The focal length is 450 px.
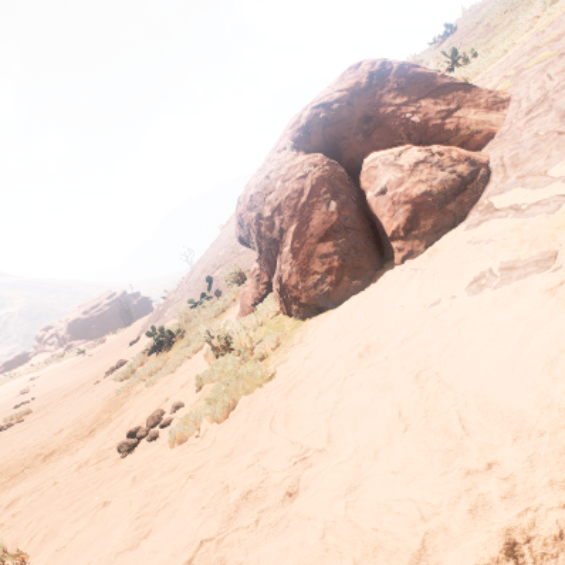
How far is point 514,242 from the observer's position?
11.7 feet

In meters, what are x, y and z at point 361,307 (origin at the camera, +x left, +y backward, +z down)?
(-0.72, -4.30, 0.23)

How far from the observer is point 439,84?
598cm

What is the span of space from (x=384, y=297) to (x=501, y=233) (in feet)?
3.53

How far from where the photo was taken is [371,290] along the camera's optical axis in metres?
4.59

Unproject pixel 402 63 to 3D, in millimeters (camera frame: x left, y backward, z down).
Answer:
(-1553, -6141, -2879)

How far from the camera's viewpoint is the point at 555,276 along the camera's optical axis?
2922mm

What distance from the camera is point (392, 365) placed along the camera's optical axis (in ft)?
9.97

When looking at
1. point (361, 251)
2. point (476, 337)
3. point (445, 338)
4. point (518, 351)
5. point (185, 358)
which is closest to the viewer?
point (518, 351)

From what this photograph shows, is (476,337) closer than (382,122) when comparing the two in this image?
Yes

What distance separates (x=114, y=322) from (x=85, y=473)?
51.1 m

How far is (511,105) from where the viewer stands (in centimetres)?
564

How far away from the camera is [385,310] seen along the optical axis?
3.97 meters

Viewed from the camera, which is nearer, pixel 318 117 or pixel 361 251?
pixel 361 251

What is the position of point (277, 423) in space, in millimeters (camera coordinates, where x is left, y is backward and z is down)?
(44, -3164, 987)

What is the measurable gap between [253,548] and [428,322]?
6.21 ft

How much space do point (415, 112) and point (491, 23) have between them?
839 cm

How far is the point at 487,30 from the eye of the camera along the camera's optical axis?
11.7 metres

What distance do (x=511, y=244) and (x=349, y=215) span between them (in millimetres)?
1799

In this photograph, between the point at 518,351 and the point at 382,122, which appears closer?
the point at 518,351

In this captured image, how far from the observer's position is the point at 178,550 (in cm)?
233

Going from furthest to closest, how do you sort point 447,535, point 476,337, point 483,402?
1. point 476,337
2. point 483,402
3. point 447,535

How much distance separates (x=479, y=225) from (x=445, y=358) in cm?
189
